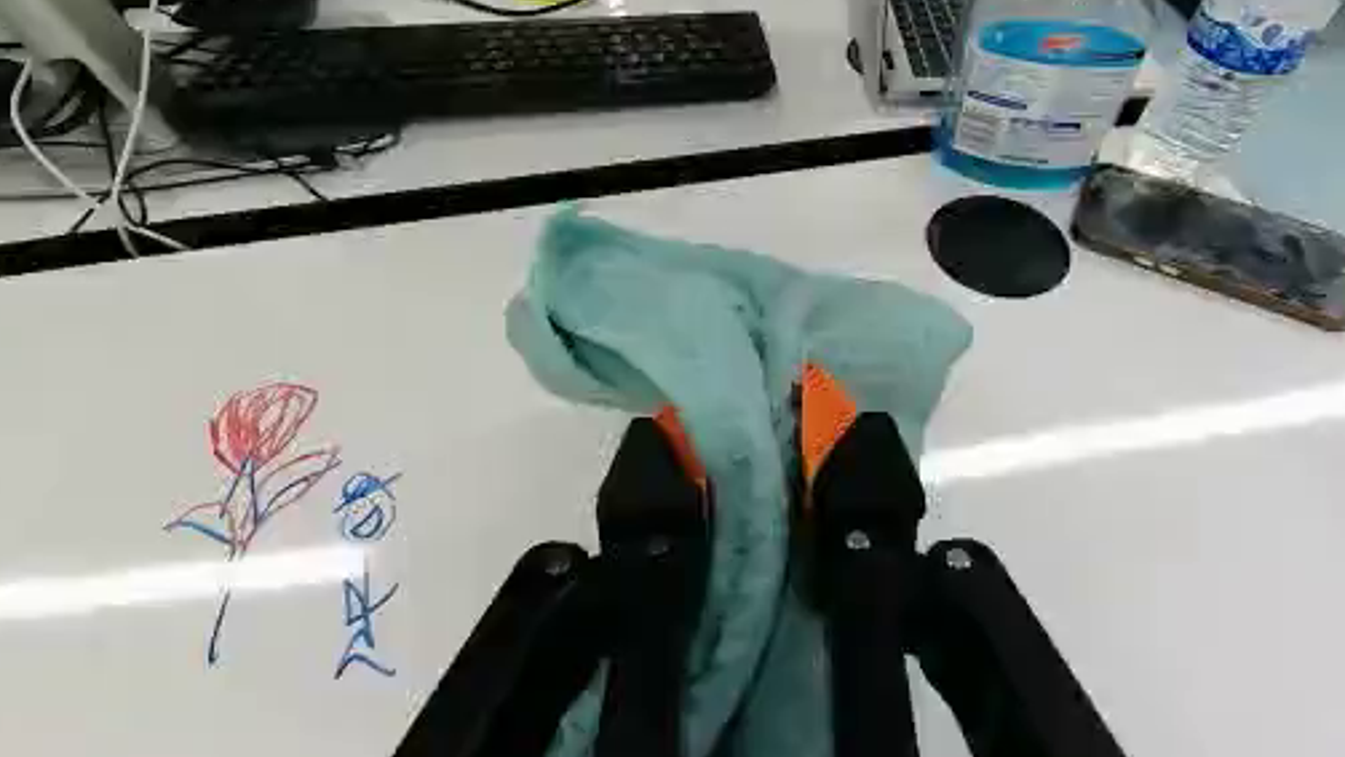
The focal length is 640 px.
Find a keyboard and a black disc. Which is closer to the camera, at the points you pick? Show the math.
Keyboard: pixel (474, 70), depth ~ 48.4 cm
Black disc: pixel (998, 247), depth ~ 41.3 cm
Comparison: 41.3 < 48.4
Closer: black disc
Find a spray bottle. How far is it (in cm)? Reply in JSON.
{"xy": [1049, 22], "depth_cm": 36.0}
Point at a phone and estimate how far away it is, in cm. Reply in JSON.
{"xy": [1217, 247], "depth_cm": 39.8}
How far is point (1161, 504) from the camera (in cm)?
30.6
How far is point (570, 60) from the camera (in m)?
0.498
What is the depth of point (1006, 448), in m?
0.327
